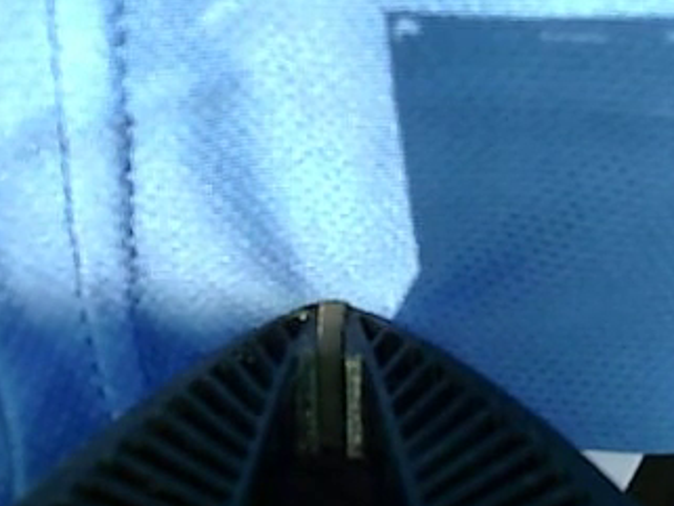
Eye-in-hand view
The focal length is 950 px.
depth reading for the spot at (276,225) ... 0.124 meters
range to the spot at (458,496) ... 0.092 meters
the spot at (240,114) depth ... 0.120 meters
nearest to cam (the spot at (525,183)|the spot at (481,439)) ... the spot at (481,439)
the spot at (196,458) distance from lens ... 0.100 meters
camera-to-spot at (664,332) distance ... 0.129 meters
estimated 3D distance, the spot at (458,496) to the spot at (240,114) ... 0.054 meters
